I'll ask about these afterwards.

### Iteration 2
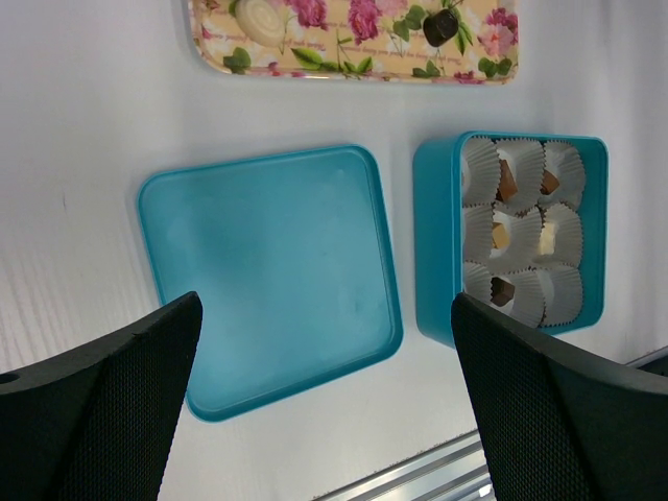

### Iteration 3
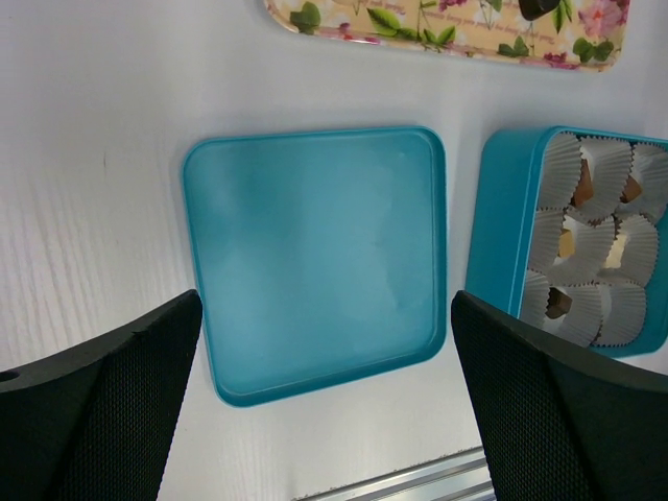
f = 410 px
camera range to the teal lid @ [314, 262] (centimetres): 29.6
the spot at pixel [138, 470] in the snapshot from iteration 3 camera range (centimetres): 10.1
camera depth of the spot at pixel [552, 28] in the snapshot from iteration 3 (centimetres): 32.0
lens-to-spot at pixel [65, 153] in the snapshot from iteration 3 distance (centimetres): 23.0
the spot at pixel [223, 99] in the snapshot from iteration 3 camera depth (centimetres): 25.2
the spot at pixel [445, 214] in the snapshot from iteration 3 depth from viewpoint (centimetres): 31.8
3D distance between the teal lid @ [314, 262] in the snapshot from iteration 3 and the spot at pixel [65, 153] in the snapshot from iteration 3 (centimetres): 16.6
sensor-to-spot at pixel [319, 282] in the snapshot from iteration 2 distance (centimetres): 33.7
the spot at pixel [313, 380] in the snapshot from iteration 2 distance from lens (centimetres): 33.9
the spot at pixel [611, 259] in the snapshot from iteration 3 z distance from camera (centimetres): 37.9
